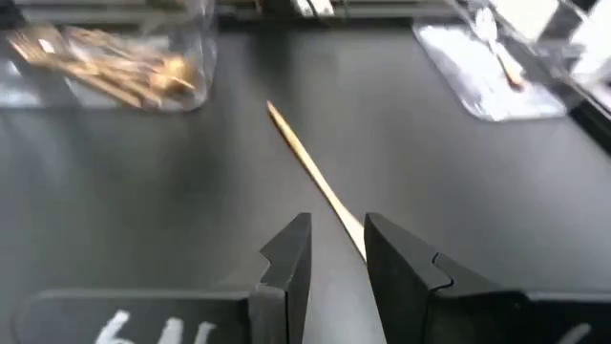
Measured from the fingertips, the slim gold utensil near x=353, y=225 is 170 millimeters away.
